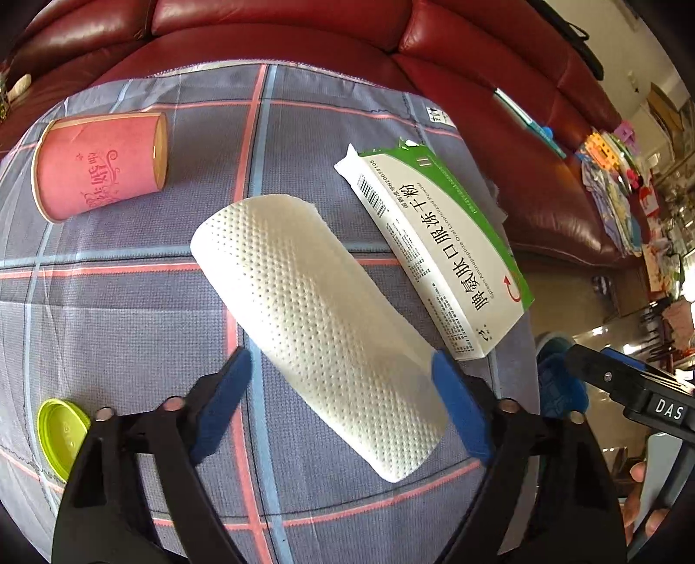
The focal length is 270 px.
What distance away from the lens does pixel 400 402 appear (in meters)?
0.097

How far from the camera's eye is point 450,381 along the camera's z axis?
8.9cm

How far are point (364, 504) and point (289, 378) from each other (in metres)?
0.094

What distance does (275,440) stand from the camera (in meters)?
0.116

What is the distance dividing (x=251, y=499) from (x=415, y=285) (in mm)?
160

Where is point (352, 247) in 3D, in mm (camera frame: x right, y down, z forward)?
(8, -22, 167)

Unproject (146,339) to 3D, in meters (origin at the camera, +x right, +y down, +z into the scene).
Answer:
(-0.104, 0.031, 0.114)

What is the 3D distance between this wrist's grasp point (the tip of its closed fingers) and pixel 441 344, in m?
0.073

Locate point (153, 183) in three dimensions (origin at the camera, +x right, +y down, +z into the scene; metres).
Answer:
(-0.109, -0.058, 0.120)

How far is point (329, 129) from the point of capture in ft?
0.669

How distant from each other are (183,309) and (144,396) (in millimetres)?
54

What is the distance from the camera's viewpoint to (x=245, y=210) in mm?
106

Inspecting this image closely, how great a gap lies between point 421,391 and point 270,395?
74 mm

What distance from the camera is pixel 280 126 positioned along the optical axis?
19.1cm

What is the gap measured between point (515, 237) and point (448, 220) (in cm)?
39.9

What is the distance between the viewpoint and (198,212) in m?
0.147

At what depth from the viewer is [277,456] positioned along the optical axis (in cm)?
11.4

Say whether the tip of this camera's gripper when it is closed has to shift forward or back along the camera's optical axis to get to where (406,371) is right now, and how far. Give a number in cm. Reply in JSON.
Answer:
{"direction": "back", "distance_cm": 2.6}

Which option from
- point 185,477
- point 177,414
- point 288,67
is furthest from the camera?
point 288,67

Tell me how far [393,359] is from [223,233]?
88mm

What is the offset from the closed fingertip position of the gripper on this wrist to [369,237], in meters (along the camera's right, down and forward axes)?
(0.020, -0.065, 0.043)

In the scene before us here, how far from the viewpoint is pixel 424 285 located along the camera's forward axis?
0.156 metres

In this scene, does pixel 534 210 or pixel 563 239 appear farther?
pixel 563 239

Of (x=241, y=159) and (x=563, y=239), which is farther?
(x=563, y=239)

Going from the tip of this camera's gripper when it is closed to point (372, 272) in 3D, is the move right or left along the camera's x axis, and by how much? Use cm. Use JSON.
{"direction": "right", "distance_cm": 2.1}

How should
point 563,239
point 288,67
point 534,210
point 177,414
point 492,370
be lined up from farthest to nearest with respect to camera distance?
point 563,239, point 534,210, point 288,67, point 492,370, point 177,414

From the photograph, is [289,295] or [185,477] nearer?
[185,477]
